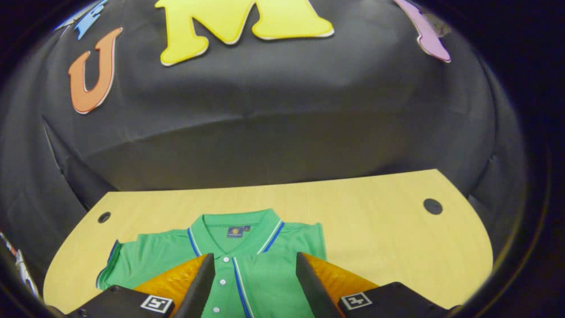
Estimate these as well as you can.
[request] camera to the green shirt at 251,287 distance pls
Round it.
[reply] About 18 cm.
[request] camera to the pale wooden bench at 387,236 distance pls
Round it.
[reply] About 25 cm.
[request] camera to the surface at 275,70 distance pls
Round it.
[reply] About 29 cm.
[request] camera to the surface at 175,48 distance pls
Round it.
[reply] About 26 cm.
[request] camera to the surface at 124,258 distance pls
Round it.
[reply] About 19 cm.
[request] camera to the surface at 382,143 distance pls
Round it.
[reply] About 38 cm.
